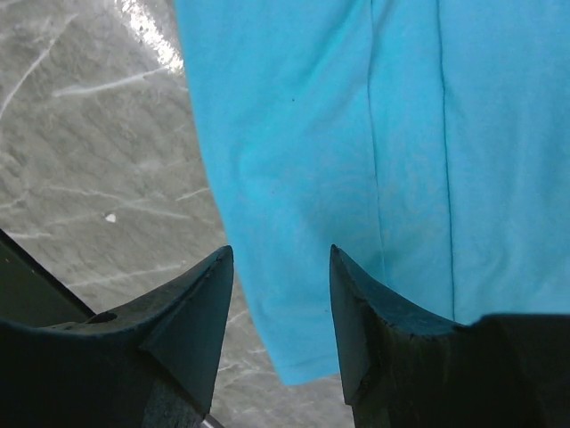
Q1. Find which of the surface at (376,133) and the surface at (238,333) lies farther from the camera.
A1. surface at (238,333)

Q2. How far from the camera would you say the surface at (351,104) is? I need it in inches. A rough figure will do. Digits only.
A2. 8

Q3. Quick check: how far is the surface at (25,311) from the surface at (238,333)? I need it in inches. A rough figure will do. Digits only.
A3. 7

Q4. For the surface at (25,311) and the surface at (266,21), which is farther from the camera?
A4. surface at (25,311)

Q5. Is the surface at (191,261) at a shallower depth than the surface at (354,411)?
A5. No.

